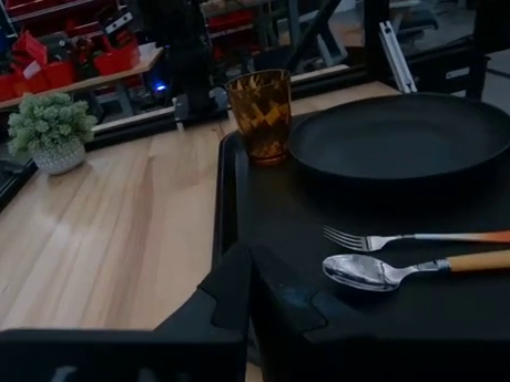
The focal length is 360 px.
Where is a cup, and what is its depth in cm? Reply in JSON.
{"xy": [258, 90], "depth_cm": 46.9}
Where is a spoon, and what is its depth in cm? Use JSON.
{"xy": [359, 271], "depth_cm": 29.6}
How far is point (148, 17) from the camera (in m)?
0.51
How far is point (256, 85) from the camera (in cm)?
52.2
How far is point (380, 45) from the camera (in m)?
0.67
